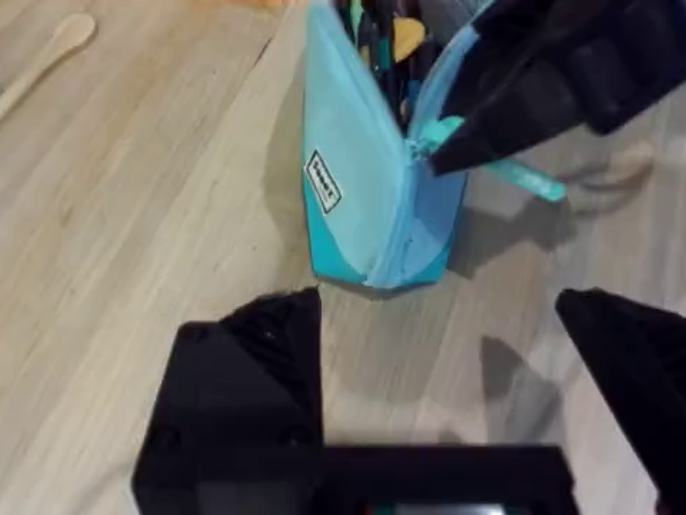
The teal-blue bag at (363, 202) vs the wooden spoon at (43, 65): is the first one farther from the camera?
No.
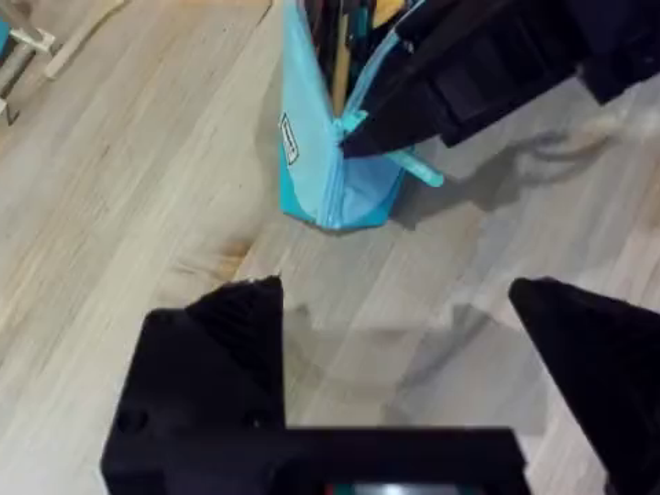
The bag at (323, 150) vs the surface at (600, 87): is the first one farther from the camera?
Yes.
